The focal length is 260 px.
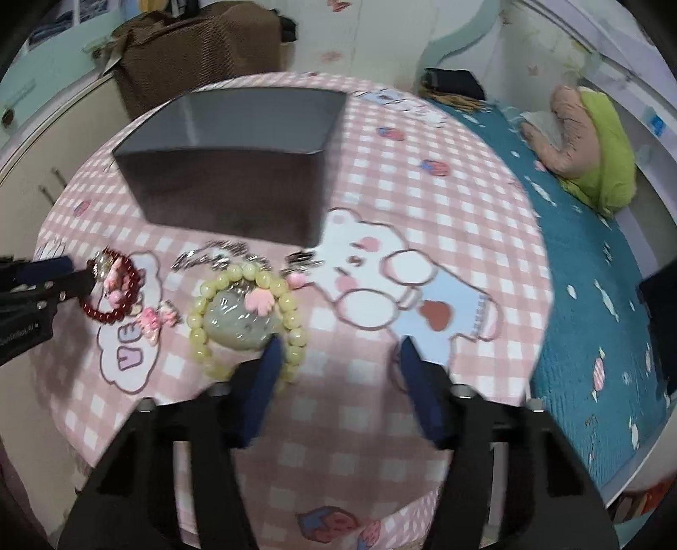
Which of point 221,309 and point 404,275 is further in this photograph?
point 404,275

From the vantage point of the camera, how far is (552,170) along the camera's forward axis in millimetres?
848

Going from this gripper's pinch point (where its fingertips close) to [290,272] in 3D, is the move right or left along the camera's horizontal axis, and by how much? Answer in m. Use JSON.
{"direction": "left", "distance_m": 0.029}

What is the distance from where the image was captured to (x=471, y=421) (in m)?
0.058

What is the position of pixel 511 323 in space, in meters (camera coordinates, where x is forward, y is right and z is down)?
(0.144, 0.115, 0.032)

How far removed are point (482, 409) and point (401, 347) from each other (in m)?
0.054

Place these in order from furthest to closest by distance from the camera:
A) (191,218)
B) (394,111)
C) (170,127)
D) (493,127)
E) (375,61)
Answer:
(375,61) > (493,127) > (394,111) > (191,218) > (170,127)

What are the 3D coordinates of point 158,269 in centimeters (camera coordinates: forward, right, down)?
(14.3, -11.8, -0.3)

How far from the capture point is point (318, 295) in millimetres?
145

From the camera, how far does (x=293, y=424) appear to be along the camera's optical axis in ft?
0.355

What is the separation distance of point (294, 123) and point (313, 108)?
0.026m

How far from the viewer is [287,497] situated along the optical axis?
87 millimetres

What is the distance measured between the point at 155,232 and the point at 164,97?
85.6 cm

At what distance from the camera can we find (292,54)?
1.038 metres

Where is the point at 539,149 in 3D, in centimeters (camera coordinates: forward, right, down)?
(89.5, 99.1, -62.0)

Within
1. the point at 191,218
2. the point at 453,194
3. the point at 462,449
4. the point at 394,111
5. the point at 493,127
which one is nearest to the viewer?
the point at 462,449

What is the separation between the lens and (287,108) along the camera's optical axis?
0.131 meters

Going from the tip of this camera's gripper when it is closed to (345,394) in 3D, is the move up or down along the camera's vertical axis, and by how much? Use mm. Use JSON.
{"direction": "down", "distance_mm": 22}

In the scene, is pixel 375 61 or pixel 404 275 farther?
pixel 375 61

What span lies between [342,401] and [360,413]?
1.1 cm

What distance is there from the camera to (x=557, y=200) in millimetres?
755

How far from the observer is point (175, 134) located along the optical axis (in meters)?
0.113

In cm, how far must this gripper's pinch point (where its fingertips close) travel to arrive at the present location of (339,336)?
0.6

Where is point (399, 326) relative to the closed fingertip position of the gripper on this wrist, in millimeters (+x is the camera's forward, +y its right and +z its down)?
(9, 32, -8)

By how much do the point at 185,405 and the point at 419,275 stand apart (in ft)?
0.463

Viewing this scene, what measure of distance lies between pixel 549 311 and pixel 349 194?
18.0cm
